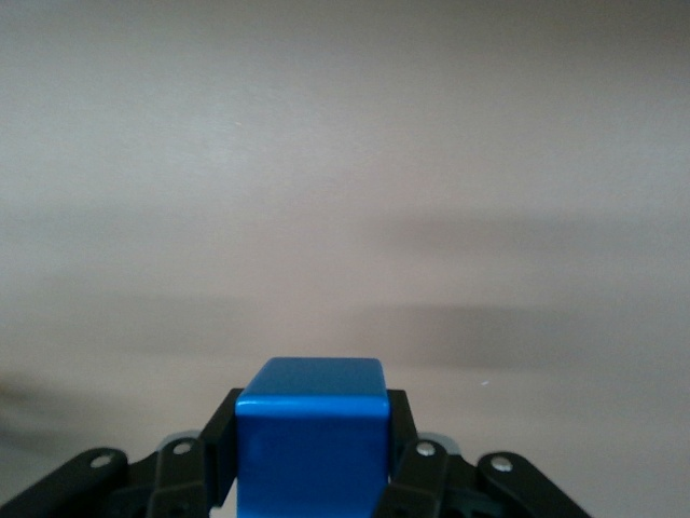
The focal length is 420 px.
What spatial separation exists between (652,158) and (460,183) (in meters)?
0.140

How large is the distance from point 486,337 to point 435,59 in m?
0.219

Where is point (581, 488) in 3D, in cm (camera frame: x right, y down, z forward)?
(20.5, 19.9, 36.2)

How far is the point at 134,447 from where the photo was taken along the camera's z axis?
0.394 meters

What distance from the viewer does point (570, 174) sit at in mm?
311

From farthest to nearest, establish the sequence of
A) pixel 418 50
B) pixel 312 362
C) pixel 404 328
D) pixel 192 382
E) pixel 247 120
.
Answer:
pixel 192 382 > pixel 404 328 > pixel 247 120 > pixel 418 50 > pixel 312 362

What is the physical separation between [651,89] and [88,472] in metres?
0.383

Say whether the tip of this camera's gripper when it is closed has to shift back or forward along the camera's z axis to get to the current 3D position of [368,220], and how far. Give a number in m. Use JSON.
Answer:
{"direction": "forward", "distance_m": 0.167}

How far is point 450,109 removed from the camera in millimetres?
310

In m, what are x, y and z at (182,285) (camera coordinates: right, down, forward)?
(-0.141, 0.021, 0.357)

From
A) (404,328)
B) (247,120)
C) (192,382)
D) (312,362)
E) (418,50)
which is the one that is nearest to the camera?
(312,362)

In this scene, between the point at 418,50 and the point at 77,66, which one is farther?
the point at 77,66

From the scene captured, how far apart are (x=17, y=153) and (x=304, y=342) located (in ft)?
0.946

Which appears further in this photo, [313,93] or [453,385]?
[453,385]

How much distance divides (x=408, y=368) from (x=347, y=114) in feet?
0.695

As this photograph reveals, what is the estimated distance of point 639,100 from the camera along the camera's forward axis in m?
0.298

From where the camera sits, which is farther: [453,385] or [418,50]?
[453,385]

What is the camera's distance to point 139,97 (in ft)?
1.078

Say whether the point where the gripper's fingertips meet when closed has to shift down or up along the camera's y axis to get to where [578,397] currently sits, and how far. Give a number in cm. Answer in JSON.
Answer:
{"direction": "down", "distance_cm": 5.5}

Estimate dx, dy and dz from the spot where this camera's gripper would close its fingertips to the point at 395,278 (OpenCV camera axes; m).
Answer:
(0.049, -0.045, 0.175)

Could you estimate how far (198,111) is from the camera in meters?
0.327

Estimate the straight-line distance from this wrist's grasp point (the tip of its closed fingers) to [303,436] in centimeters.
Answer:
3.7

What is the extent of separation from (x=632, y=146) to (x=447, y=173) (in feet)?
0.442

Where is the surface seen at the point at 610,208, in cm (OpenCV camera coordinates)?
(19.9, -3.9, 31.4)

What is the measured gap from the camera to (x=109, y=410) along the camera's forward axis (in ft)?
1.275

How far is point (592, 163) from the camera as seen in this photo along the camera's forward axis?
0.308 m

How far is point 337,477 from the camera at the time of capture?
12.9 centimetres
